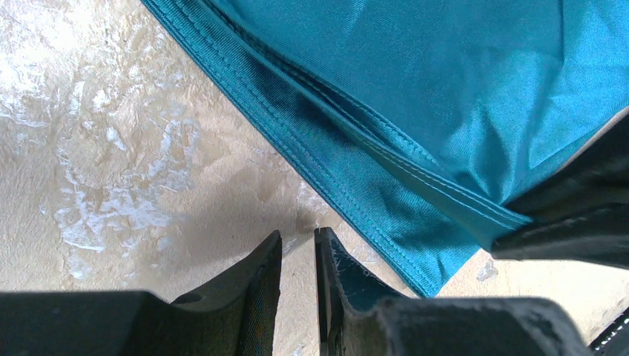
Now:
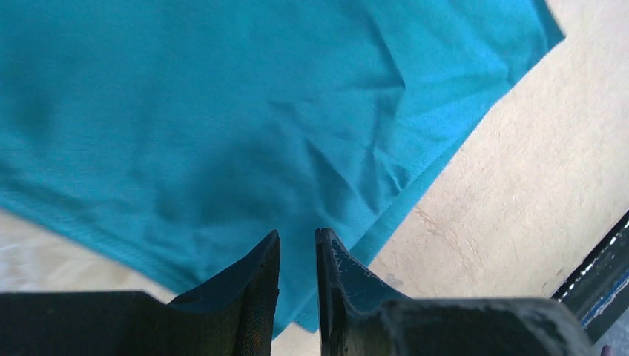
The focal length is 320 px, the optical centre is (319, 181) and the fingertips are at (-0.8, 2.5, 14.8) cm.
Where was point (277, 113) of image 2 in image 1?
[466, 54]
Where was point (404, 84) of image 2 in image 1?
[564, 61]
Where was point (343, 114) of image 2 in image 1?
[518, 73]
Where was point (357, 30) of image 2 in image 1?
out of view
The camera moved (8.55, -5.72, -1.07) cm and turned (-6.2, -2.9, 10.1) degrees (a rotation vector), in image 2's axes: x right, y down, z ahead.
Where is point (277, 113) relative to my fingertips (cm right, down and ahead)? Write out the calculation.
Match in image 1: (466, 54)
Lens distortion: small
With the camera's turn undone = (466, 54) rotated by (6.2, 2.9, -10.1) degrees = (465, -20)
Disparity in x = 465 - 277 = 188 px
Pixels from centre = 465 - 319 = 146 px
Depth = (focal length × move right - pixels from centre × move ahead) / disparity = (320 × 8.55 - 146 × (-1.07)) / 188 = (2736 - (-156.22)) / 188 = 2892.22 / 188 = 15.4 cm
Right of the camera = (x - centre x) × depth / focal length = (277 - 319) × 15.4 / 320 = -2.0 cm
Down from the camera = (y - centre y) × depth / focal length = (113 - 181) × 15.4 / 320 = -3.3 cm
Offset = (right, down, depth) - fingertips = (-2.0, -3.3, 15.4) - (-0.8, 2.5, 14.8) = (-1.2, -5.8, 0.6) cm
If I closed now, would that point be between the fingertips? no
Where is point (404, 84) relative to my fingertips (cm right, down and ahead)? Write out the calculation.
Match in image 1: (564, 61)
Lens distortion: small
With the camera's turn undone = (564, 61) rotated by (6.2, 2.9, -10.1) degrees = (575, -34)
Disparity in x = 575 - 404 = 171 px
Pixels from centre = 575 - 319 = 256 px
Depth = (focal length × move right - pixels from centre × move ahead) / disparity = (320 × 8.55 - 256 × (-1.07)) / 171 = (2736 - (-273.92)) / 171 = 3009.92 / 171 = 17.6 cm
Right of the camera = (x - centre x) × depth / focal length = (404 - 319) × 17.6 / 320 = 4.7 cm
Down from the camera = (y - centre y) × depth / focal length = (84 - 181) × 17.6 / 320 = -5.3 cm
Offset = (right, down, depth) - fingertips = (4.7, -5.3, 17.6) - (-0.8, 2.5, 14.8) = (5.5, -7.8, 2.8) cm
If I closed now, would that point be between the fingertips? no
